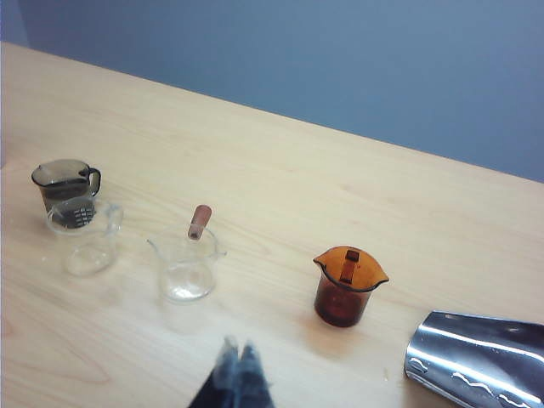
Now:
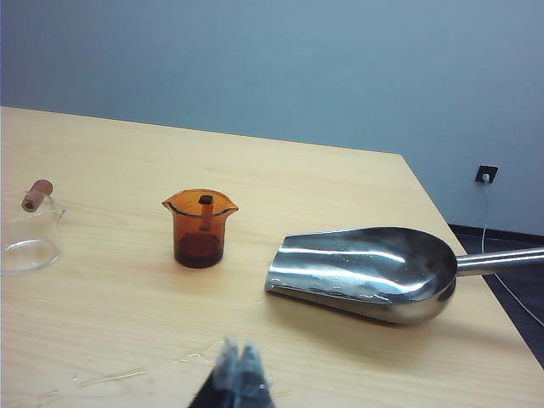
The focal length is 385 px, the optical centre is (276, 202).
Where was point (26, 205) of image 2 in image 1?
[192, 235]
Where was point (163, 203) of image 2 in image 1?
[314, 260]
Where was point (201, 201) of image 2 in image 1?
[347, 257]
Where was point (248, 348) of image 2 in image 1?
out of view
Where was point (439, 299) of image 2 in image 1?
out of view
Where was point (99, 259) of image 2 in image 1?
[249, 297]
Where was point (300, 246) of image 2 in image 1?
[445, 326]
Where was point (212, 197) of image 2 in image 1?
[359, 255]
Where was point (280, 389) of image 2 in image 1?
out of view
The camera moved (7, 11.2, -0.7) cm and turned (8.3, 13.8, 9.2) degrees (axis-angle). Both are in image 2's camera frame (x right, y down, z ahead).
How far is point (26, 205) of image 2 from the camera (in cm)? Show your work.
Match in image 1: (192, 235)
Lens distortion: small
Without the rotation = (192, 235) rotated by (-8.3, -13.8, -9.2) degrees = (96, 321)
Shift in y = 321 - 205 = 116 px
Pixels from centre = 321 - 202 = 119 px
Depth = (focal length * move down - pixels from centre * move ahead) / shift = (385 * 11.2 - 119 * (-0.7)) / 116 = (4312 - (-83.3)) / 116 = 4395.3 / 116 = 37.9 cm
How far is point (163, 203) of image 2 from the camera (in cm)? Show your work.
Match in image 1: (314, 260)
Lens distortion: small
Without the rotation = (314, 260) rotated by (-8.3, -13.8, -9.2) degrees = (235, 319)
Shift in y = 319 - 203 = 116 px
Pixels from centre = 319 - 202 = 117 px
Depth = (focal length * move down - pixels from centre * move ahead) / shift = (385 * 11.2 - 117 * (-0.7)) / 116 = (4312 - (-81.9)) / 116 = 4393.9 / 116 = 37.9 cm
